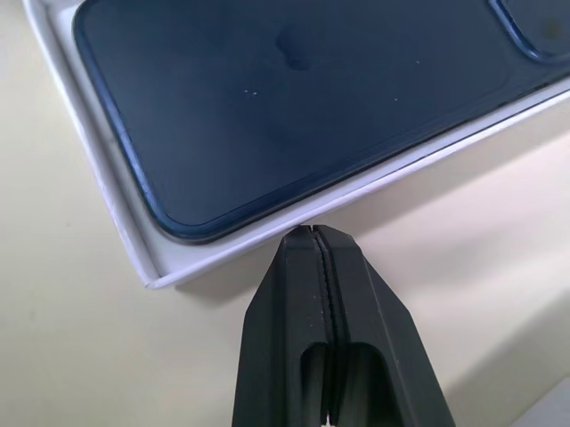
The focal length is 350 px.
### The point at [365, 311] or the point at [102, 140], which one's closer?
The point at [365, 311]

### Depth to the point at [122, 109], please. Roughly is fine.
About 4 in

### From the camera, how far is the point at [525, 149]? Roughly is fine.
About 5 in

### Depth of the point at [505, 337] from the viewer? Roughly is fine.
About 5 in

### depth from camera for the point at [488, 209]
Roughly is fine.
About 5 in

### how far apart the point at [102, 140] and the point at [228, 13]
Roughly is fine.
About 2 in

### Measure the straight-line distance from the point at [488, 209] to the point at [365, 311]. Roughly is fine.
About 4 in

